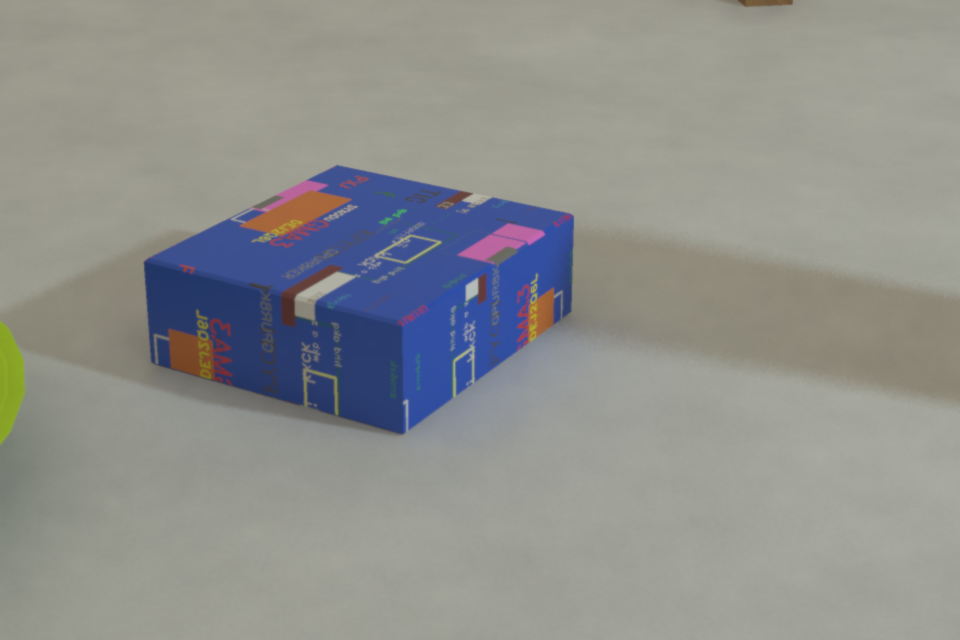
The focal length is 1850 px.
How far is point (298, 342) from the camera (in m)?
0.408
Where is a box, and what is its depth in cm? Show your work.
Position in the image: (361, 294)
Edges: (153, 255), (538, 334)
Size in pixels = √((538 − 153)² + (334 − 255)²) = 393 px
Actual size ≈ 9.3 cm
Distance from the camera = focal length × actual size ÷ size in pixels = 1850 × 9.3 ÷ 393 = 43.8 cm
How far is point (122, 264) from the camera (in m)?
0.492
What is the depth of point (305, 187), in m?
0.468
